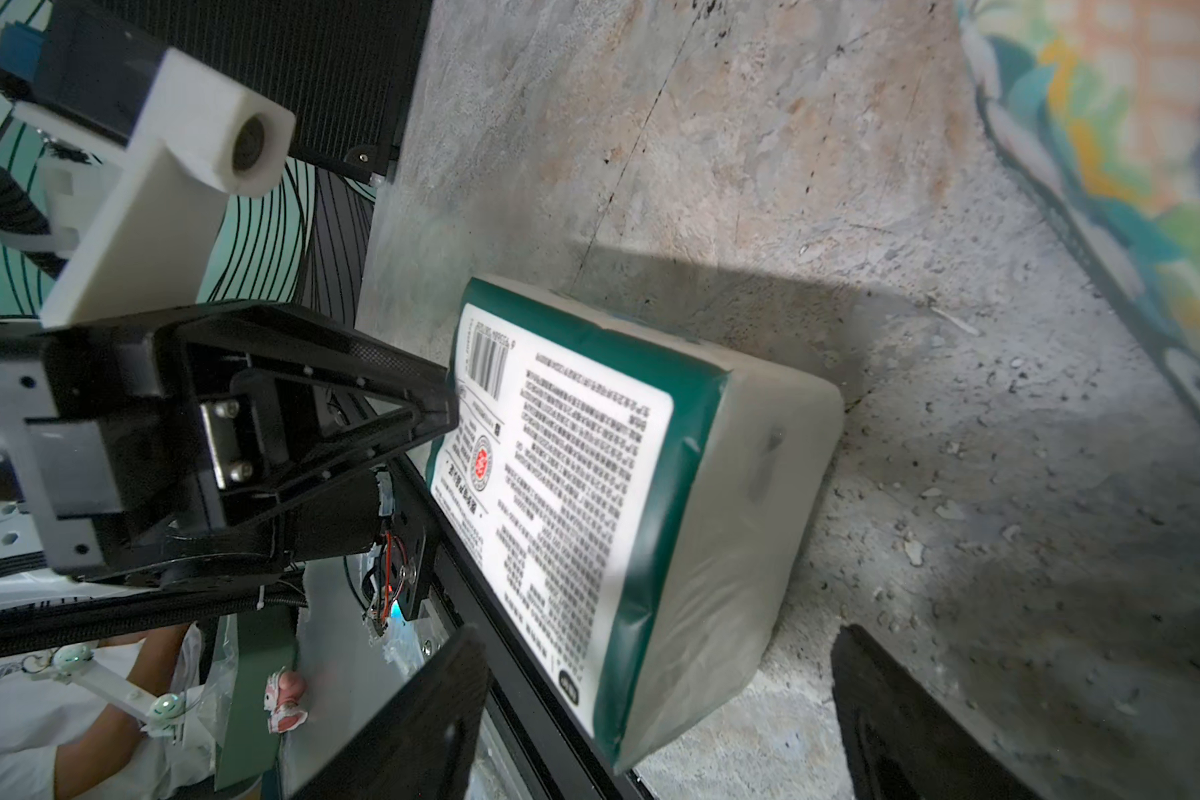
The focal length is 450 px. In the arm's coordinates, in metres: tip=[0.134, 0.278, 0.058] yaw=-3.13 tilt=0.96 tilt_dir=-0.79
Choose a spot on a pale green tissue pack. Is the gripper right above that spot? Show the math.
Pale green tissue pack: pixel (625, 472)
Spot straight below the gripper: (675, 642)
Offset right in the image: about -0.006 m
Offset up in the image: about 0.035 m
Image right, in the arm's axes = (cos(yaw), sin(yaw)) = (cos(-3.13), sin(-3.13)) = (-1.000, -0.012)
Image up, in the arm's axes = (-sin(yaw), cos(yaw)) = (0.012, -1.000)
Move = offset right * image right + offset up * image up = -0.006 * (-1.000, -0.012) + 0.035 * (0.012, -1.000) = (0.006, -0.035) m
New position = tip + move = (0.134, 0.278) + (0.006, -0.035) = (0.140, 0.243) m
Length of the move = sqrt(0.006^2 + (-0.035)^2) = 0.036 m
Lined up (within 0.02 m)? 0.036 >= 0.02, so no
